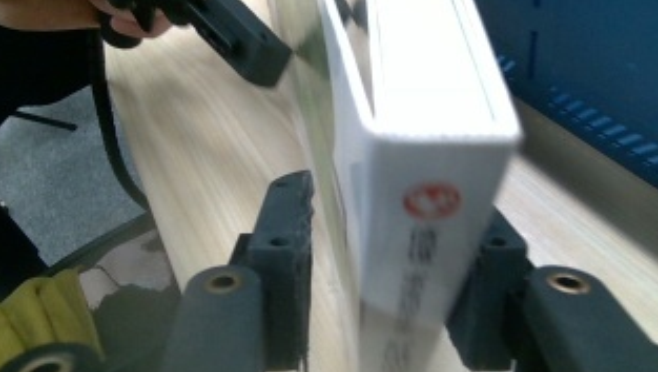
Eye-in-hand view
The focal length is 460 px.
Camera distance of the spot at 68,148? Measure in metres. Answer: Roughly 1.588 m.
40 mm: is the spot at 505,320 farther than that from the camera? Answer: yes
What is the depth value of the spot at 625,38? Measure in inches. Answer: It's 5.8 in away.
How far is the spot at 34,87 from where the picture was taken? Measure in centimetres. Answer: 149.6 cm or so.
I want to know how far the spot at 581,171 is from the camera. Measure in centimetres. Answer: I'd say 18.5 cm.
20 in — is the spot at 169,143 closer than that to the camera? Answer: yes
